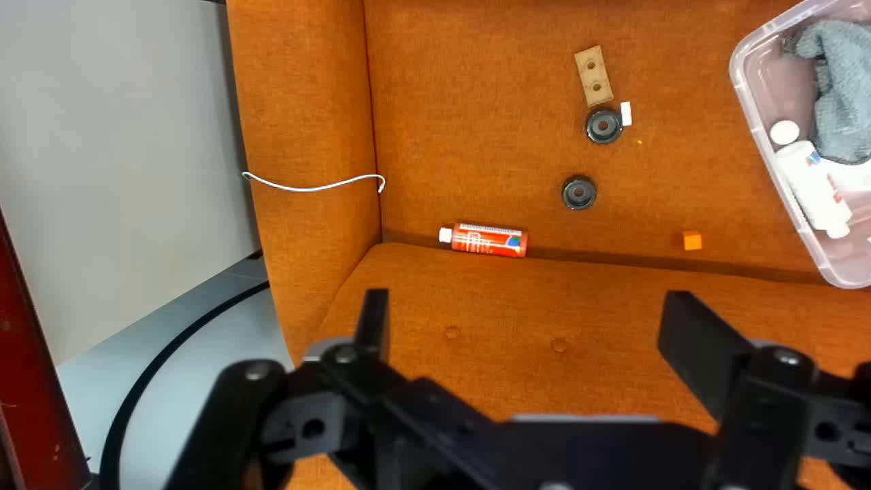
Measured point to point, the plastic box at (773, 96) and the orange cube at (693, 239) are 0.257 m apart.
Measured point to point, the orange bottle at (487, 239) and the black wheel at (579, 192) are 0.189 m apart.
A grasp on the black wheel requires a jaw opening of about 0.061 m.
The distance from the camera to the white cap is 0.988 m.
